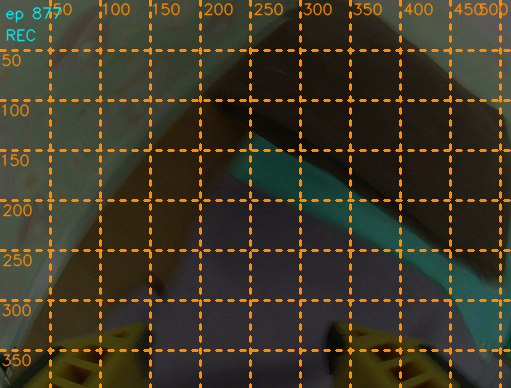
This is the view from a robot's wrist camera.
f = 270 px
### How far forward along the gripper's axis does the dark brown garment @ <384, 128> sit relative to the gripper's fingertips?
about 5.3 inches

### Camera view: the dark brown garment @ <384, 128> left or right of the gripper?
right

